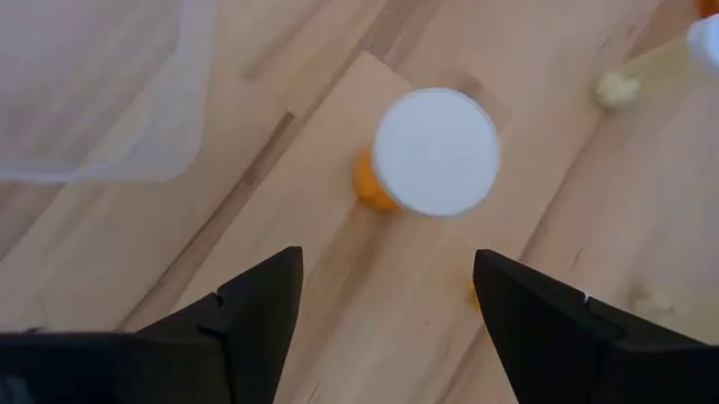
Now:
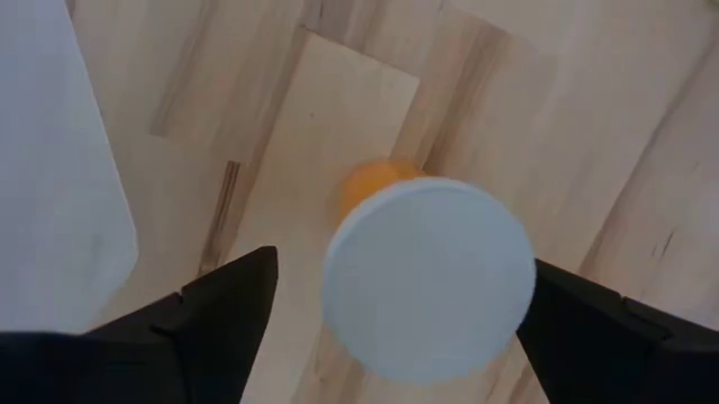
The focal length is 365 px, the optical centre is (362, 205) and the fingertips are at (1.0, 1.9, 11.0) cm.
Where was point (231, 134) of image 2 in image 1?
[295, 93]
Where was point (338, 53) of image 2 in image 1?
[378, 66]
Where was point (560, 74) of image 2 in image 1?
[513, 120]
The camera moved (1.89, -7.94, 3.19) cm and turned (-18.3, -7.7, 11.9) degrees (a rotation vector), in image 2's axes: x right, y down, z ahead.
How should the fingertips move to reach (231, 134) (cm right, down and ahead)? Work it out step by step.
Match in image 1: (295, 93)
Lens distortion: small
Corrected for the turn = (295, 93) rotated by (18.3, 7.7, -11.9) degrees = (300, -34)
Shift in y = -34 - 134 = -168 px
Pixels from centre = -34 - 205 = -239 px
Depth = (focal length × move down - pixels from centre × move ahead) / shift = (365 × (-7.94) - (-239) × 3.19) / (-168) = (-2898.1 - (-762.41)) / (-168) = -2135.69 / (-168) = 12.7 cm
Right of the camera = (x - centre x) × depth / focal length = (231 - 362) × 12.7 / 365 = -4.6 cm
Down from the camera = (y - centre y) × depth / focal length = (134 - 205) × 12.7 / 365 = -2.5 cm
From the fingertips = (right, down, depth) - fingertips = (-4.6, -2.5, 12.7) - (1.0, 1.9, 11.0) = (-5.6, -4.4, 1.7) cm
Is that point where the fingertips would close? no
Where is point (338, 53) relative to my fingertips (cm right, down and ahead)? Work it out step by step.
Match in image 1: (378, 66)
Lens distortion: small
Corrected for the turn = (378, 66) rotated by (18.3, 7.7, -11.9) degrees = (387, -100)
Shift in y = -100 - 53 = -153 px
Pixels from centre = -100 - 205 = -305 px
Depth = (focal length × move down - pixels from centre × move ahead) / shift = (365 × (-7.94) - (-305) × 3.19) / (-153) = (-2898.1 - (-972.95)) / (-153) = -1925.15 / (-153) = 12.6 cm
Right of the camera = (x - centre x) × depth / focal length = (338 - 362) × 12.6 / 365 = -0.8 cm
Down from the camera = (y - centre y) × depth / focal length = (53 - 205) × 12.6 / 365 = -5.2 cm
From the fingertips = (right, down, depth) - fingertips = (-0.8, -5.2, 12.6) - (1.0, 1.9, 11.0) = (-1.8, -7.1, 1.6) cm
Is that point where the fingertips would close? no
